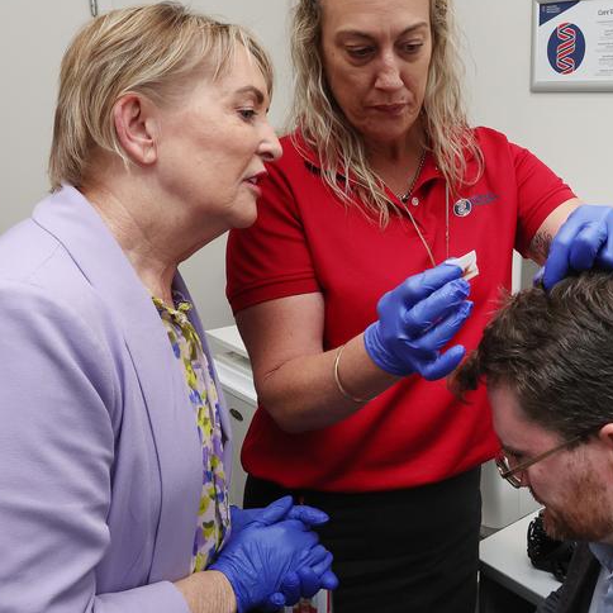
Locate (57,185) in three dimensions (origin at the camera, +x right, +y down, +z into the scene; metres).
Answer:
(-0.32, -0.15, 0.97)

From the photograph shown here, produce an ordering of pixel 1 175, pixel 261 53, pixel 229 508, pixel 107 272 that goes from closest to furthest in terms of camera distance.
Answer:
pixel 107 272, pixel 261 53, pixel 229 508, pixel 1 175

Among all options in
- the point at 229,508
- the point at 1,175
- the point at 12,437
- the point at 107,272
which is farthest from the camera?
the point at 1,175

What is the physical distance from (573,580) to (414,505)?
27 cm

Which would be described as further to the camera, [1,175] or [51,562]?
[1,175]

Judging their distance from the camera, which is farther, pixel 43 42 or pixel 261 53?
pixel 43 42

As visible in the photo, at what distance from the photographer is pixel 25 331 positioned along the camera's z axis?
2.38 ft

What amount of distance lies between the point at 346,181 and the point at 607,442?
60 centimetres

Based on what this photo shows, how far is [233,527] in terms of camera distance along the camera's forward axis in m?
1.22

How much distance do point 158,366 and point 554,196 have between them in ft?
2.65

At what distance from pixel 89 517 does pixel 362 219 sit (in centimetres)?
67

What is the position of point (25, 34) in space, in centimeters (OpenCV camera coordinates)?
(-88, -85, 239)

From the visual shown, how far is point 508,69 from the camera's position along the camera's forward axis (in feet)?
6.99

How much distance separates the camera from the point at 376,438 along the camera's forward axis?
121 cm

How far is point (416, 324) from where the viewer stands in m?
1.01

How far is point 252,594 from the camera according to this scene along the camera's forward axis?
1.03 m

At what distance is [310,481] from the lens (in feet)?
4.10

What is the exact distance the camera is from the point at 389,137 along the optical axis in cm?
128

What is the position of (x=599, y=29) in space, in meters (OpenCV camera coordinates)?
(0.73, -0.69, 1.85)

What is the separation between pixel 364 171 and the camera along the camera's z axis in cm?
125

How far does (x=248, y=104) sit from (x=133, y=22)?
168mm

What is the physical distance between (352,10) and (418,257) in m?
0.40
